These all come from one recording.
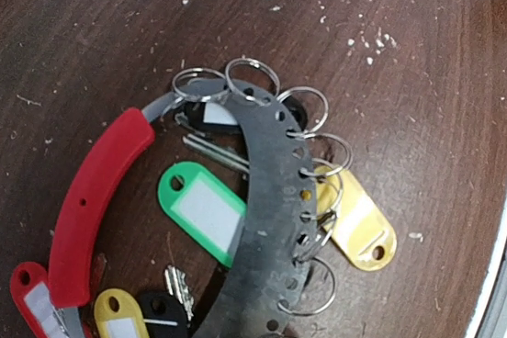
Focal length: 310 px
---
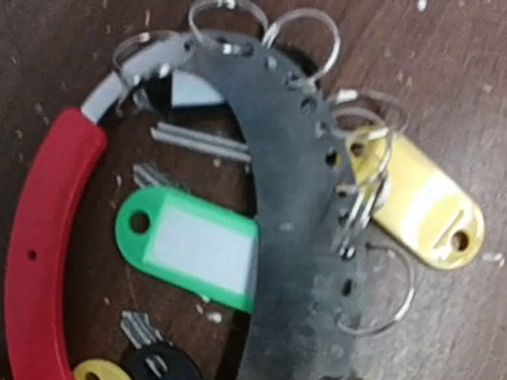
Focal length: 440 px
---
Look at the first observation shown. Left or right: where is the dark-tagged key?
Left.

